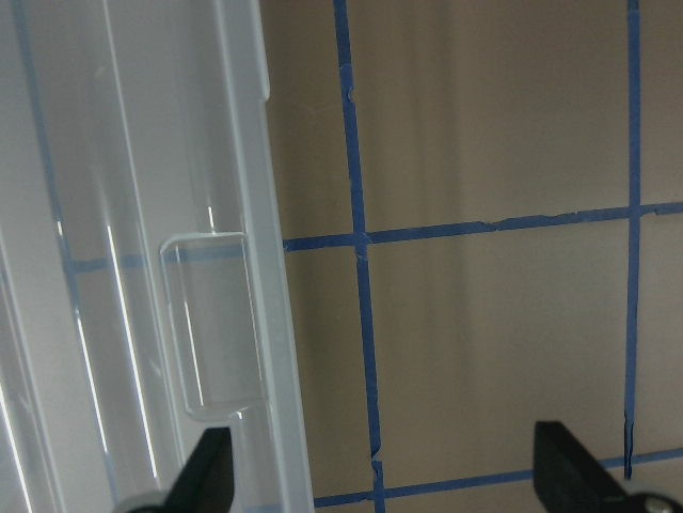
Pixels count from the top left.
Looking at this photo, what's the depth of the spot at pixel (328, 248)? Approximately 41.0cm
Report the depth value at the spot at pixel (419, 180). Approximately 40.6cm
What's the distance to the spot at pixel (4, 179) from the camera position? Approximately 37.9cm
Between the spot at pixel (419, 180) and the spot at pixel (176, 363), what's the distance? Approximately 25.5cm
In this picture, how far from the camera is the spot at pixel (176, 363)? Approximately 41.9cm
